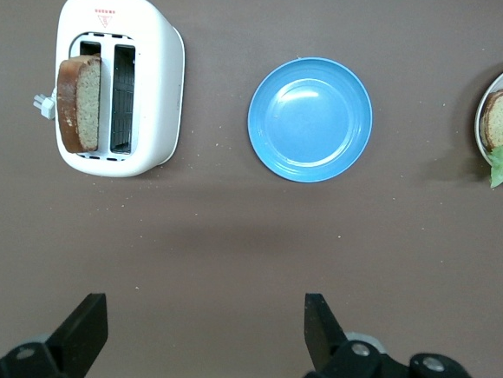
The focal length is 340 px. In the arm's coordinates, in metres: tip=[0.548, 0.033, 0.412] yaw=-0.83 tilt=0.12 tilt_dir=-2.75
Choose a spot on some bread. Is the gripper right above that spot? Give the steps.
Bread: at (78, 89)
Spot straight below the gripper: (232, 160)
Offset right in the image ≈ -0.150 m
Offset up in the image ≈ 0.113 m
Image right, in the arm's axes = (cos(yaw), sin(yaw)) = (cos(-0.83), sin(-0.83)) = (0.675, -0.738)
Image up, in the arm's axes = (-sin(yaw), cos(yaw)) = (0.738, 0.675)
Move = offset right · image right + offset up · image up = -0.150 · (0.675, -0.738) + 0.113 · (0.738, 0.675) = (-0.018, 0.187) m
New position = tip + move = (0.548, 0.033) + (-0.018, 0.187) = (0.530, 0.220) m
Length of the move = √((-0.018)² + 0.187²) = 0.188 m
Lined up (within 0.02 m)? 0.188 ≥ 0.02, so no
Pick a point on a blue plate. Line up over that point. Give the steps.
Blue plate: at (310, 108)
Spot straight below the gripper: (232, 160)
Offset right in the image ≈ 0.130 m
Offset up in the image ≈ 0.087 m
Image right, in the arm's axes = (cos(yaw), sin(yaw)) = (cos(-0.83), sin(-0.83)) = (0.675, -0.738)
Image up, in the arm's axes = (-sin(yaw), cos(yaw)) = (0.738, 0.675)
Move = offset right · image right + offset up · image up = 0.130 · (0.675, -0.738) + 0.087 · (0.738, 0.675) = (0.152, -0.037) m
New position = tip + move = (0.548, 0.033) + (0.152, -0.037) = (0.700, -0.004) m
Length of the move = √(0.152² + (-0.037)²) = 0.156 m
Lined up before the move (within 0.02 m)? 0.156 ≥ 0.02, so no
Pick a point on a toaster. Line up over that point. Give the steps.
Toaster: at (114, 25)
Spot straight below the gripper: (232, 160)
Offset right in the image ≈ -0.129 m
Offset up in the image ≈ 0.187 m
Image right, in the arm's axes = (cos(yaw), sin(yaw)) = (cos(-0.83), sin(-0.83)) = (0.675, -0.738)
Image up, in the arm's axes = (-sin(yaw), cos(yaw)) = (0.738, 0.675)
Move = offset right · image right + offset up · image up = -0.129 · (0.675, -0.738) + 0.187 · (0.738, 0.675) = (0.051, 0.221) m
New position = tip + move = (0.548, 0.033) + (0.051, 0.221) = (0.599, 0.254) m
Length of the move = √(0.051² + 0.221²) = 0.227 m
Lined up before the move (within 0.02 m)? 0.227 ≥ 0.02, so no
